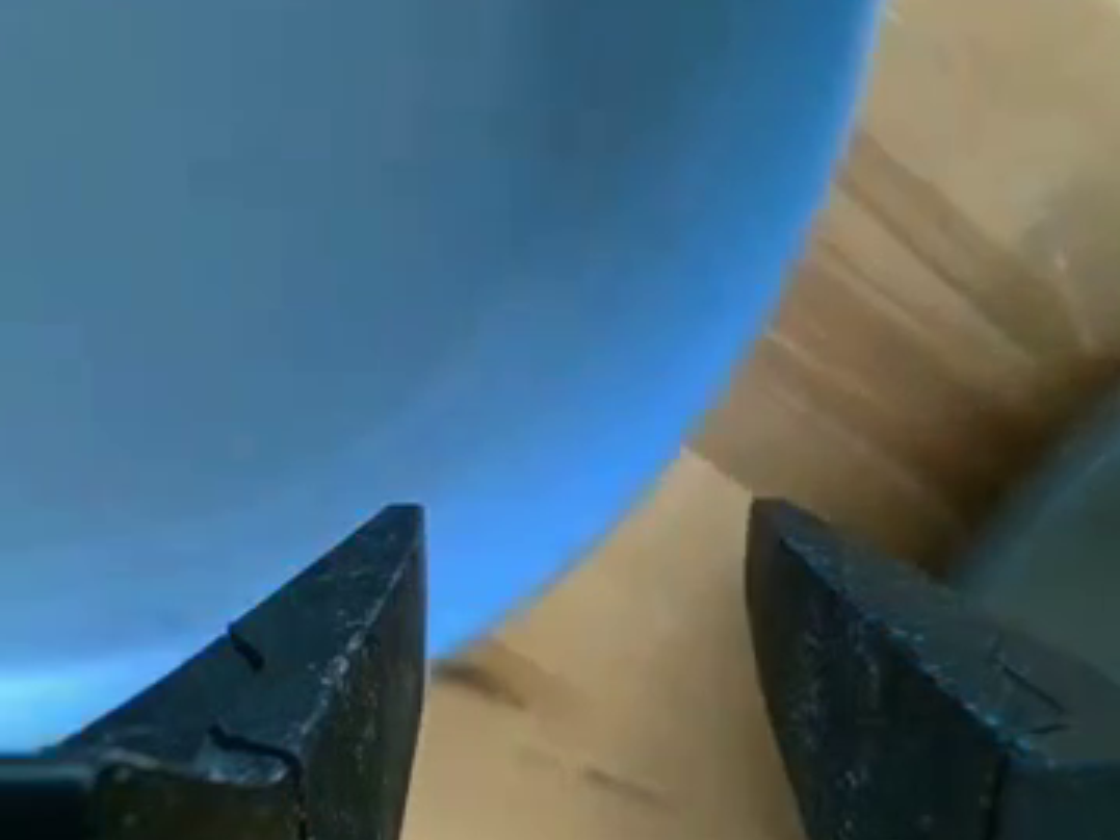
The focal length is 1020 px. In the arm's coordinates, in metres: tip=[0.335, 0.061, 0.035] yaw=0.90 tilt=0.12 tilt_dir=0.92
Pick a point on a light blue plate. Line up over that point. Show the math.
Light blue plate: at (151, 182)
Spot straight below the gripper: (554, 441)
Offset right in the image: about -0.051 m
Offset up in the image: about 0.032 m
Image right, in the arm's axes = (cos(yaw), sin(yaw)) = (cos(0.90), sin(0.90)) = (0.622, 0.783)
Image up, in the arm's axes = (-sin(yaw), cos(yaw)) = (-0.783, 0.622)
Move = offset right * image right + offset up * image up = -0.051 * (0.622, 0.783) + 0.032 * (-0.783, 0.622) = (-0.057, -0.020) m
Target = tip + move = (0.335, 0.061) + (-0.057, -0.020) = (0.278, 0.041) m
Length of the move = sqrt((-0.057)^2 + (-0.020)^2) = 0.060 m
Lined up before the move (within 0.02 m)? 0.060 >= 0.02, so no
